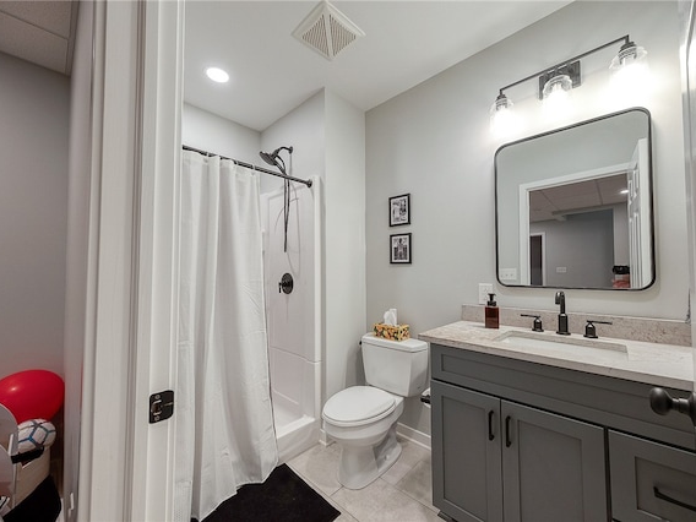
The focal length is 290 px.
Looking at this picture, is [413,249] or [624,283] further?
[413,249]

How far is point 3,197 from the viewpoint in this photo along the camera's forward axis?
163 centimetres

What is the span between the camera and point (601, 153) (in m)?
1.48

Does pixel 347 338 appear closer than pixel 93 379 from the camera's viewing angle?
No

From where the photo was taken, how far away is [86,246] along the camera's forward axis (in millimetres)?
600

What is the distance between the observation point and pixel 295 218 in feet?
7.43

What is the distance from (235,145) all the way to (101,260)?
2.37 m

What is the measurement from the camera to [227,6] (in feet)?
4.92

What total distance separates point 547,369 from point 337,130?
1.97m

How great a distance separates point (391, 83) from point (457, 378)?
2.00 metres

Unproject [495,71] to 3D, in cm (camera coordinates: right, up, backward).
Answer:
(89, 114, -180)

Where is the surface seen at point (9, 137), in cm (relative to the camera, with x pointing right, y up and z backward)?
(-199, 72, -165)

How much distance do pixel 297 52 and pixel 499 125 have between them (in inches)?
51.4

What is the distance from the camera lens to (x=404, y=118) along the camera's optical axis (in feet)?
7.27

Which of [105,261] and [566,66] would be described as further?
[566,66]

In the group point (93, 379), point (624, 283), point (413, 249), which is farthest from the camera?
point (413, 249)

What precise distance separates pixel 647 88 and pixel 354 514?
95.4 inches

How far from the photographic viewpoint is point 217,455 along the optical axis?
5.01 ft

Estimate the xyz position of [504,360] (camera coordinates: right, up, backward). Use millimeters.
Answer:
(637, -409, -1223)

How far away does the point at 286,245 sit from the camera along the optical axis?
2343mm

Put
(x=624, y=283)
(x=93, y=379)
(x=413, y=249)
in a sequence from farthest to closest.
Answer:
1. (x=413, y=249)
2. (x=624, y=283)
3. (x=93, y=379)

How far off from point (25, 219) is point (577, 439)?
2954 mm

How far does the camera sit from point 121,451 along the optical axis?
565 millimetres
